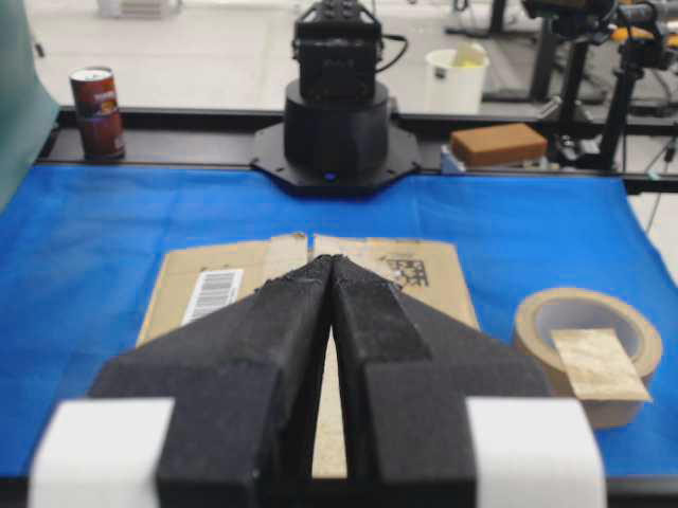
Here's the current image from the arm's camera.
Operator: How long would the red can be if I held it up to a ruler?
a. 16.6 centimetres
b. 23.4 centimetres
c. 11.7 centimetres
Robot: c. 11.7 centimetres
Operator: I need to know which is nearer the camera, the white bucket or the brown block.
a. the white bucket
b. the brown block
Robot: b. the brown block
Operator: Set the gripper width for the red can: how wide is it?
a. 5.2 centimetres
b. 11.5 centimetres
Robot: a. 5.2 centimetres
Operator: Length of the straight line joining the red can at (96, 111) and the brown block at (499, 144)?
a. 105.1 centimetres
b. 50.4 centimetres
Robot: b. 50.4 centimetres
